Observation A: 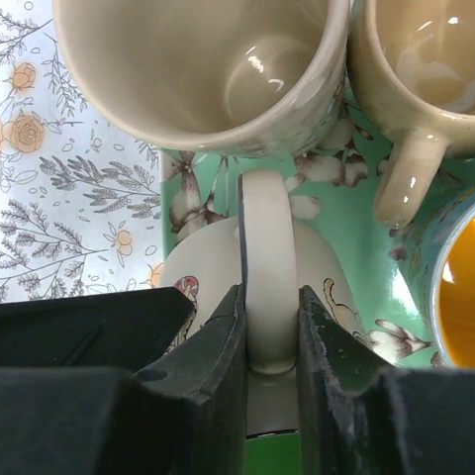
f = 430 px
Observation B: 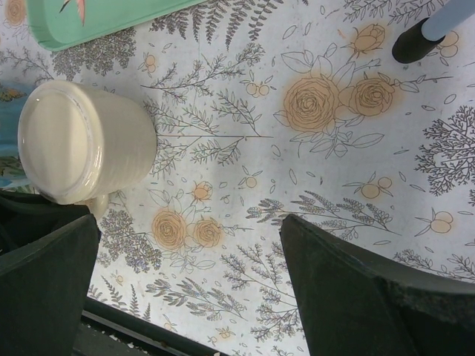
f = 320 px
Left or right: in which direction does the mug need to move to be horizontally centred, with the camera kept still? right
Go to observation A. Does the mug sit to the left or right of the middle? right
